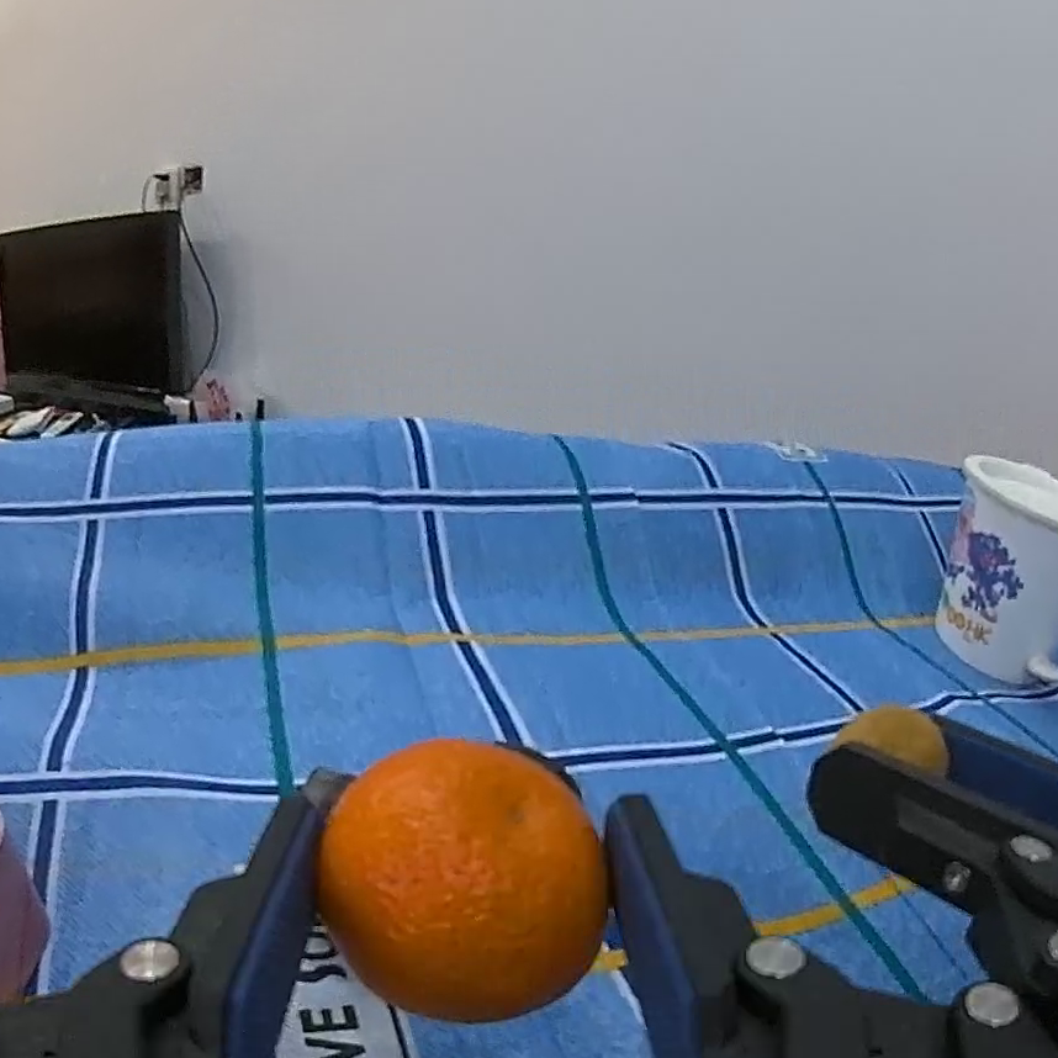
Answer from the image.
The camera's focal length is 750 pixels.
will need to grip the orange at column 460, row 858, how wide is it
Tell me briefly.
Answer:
Approximately 0.042 metres.
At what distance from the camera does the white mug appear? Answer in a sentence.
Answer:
The depth is 0.282 metres.
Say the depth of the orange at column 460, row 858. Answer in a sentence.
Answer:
The orange at column 460, row 858 sits about 0.098 metres away.
